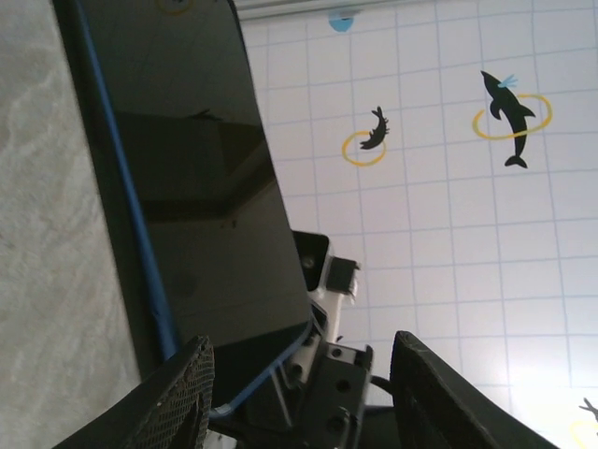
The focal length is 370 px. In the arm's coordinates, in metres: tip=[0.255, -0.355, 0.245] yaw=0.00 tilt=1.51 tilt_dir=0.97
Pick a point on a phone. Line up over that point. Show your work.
Phone: pixel (196, 238)
Spot straight below the gripper: (161, 355)
Offset right in the picture ≈ -0.005 m, ignoring height (the point only appears right of the landing spot because of the viewpoint)
Offset up in the picture ≈ 0.033 m
Picture right, in the arm's axes = (cos(yaw), sin(yaw)) = (cos(0.00), sin(0.00)) = (1.000, 0.000)
Picture up, in the arm's axes = (-sin(yaw), cos(yaw)) = (0.000, 1.000)
Move = offset right · picture right + offset up · picture up = -0.005 · (1.000, 0.000) + 0.033 · (0.000, 1.000) = (-0.005, 0.033) m
Target = tip + move = (0.255, -0.355) + (-0.005, 0.033) = (0.250, -0.322) m
Distance to move = √((-0.005)² + 0.033²) = 0.033 m
Already lined up (within 0.02 m)? 0.033 ≥ 0.02, so no
